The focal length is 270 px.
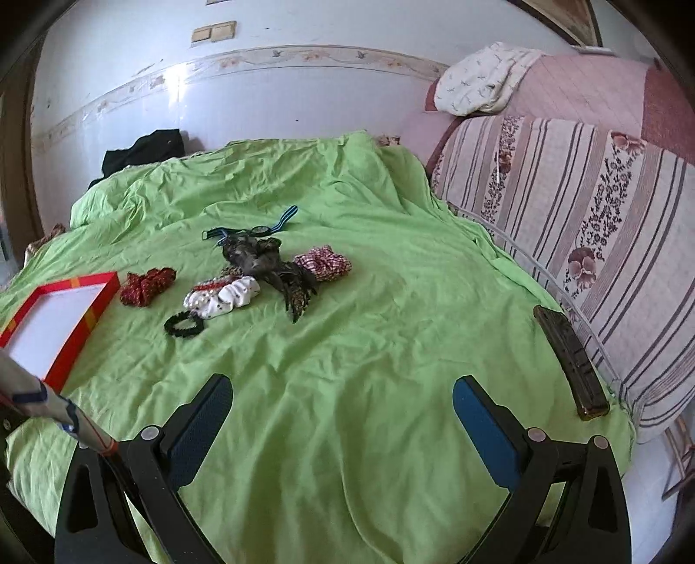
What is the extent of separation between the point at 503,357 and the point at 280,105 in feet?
3.186

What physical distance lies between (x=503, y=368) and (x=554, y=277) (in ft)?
0.663

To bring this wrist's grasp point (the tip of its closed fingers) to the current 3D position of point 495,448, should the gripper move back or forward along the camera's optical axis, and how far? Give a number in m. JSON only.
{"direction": "back", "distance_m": 0.062}

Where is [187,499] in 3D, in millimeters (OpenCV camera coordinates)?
(-111, 143, 126)

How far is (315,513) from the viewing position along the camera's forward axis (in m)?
0.135

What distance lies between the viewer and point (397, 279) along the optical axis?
0.378m

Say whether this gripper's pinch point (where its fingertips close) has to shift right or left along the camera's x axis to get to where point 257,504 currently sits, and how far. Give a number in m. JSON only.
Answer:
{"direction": "left", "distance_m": 0.059}

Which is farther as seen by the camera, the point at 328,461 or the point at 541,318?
the point at 541,318

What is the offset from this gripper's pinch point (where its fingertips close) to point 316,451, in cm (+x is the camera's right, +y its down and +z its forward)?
(-2.1, 7.3, 4.0)

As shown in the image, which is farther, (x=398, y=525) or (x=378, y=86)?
(x=378, y=86)

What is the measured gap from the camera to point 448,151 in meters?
0.585

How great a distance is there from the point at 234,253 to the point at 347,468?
1.045 feet

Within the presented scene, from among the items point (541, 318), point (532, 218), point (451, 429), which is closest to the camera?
point (451, 429)

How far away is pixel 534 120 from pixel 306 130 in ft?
2.445

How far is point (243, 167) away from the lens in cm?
57.8

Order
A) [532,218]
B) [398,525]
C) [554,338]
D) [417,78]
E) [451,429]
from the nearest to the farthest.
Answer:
[398,525] < [451,429] < [554,338] < [532,218] < [417,78]

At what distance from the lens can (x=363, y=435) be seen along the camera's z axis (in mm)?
187

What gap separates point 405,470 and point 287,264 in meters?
0.282

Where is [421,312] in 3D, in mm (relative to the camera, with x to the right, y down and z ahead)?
(96, 16, 321)

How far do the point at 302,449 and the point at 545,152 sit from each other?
524 millimetres

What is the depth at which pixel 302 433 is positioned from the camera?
0.609 feet

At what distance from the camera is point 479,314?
0.314m

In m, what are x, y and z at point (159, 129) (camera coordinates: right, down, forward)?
(-0.691, -0.639, 0.666)

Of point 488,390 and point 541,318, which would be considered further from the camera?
point 541,318

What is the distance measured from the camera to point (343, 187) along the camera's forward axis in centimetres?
56.1

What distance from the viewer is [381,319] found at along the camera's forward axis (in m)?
0.308

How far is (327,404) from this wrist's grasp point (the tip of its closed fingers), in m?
0.090
